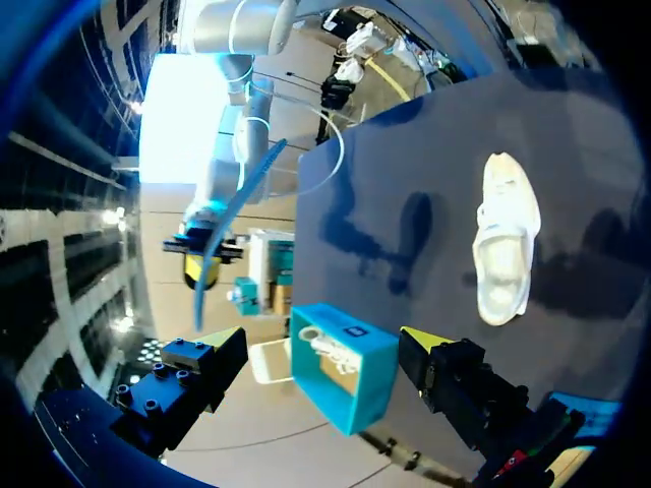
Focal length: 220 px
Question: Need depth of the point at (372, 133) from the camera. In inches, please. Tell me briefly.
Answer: Along the camera's viewing axis, the point at (372, 133) is 23.2 in out.

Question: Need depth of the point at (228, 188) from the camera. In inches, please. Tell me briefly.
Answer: Along the camera's viewing axis, the point at (228, 188) is 17.1 in out.

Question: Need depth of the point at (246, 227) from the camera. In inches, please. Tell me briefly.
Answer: Along the camera's viewing axis, the point at (246, 227) is 84.2 in out.

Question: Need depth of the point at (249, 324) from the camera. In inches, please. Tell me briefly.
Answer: Along the camera's viewing axis, the point at (249, 324) is 98.3 in out.

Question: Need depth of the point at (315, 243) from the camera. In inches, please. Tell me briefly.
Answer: Along the camera's viewing axis, the point at (315, 243) is 34.0 in out.

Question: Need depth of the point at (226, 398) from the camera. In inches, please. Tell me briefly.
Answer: Along the camera's viewing axis, the point at (226, 398) is 68.7 in out.

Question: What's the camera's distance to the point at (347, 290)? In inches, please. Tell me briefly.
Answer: From where the picture was taken, the point at (347, 290) is about 27.1 in away.

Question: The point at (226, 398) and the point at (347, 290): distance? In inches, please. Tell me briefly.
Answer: The distance of the point at (226, 398) from the point at (347, 290) is about 84.3 in.

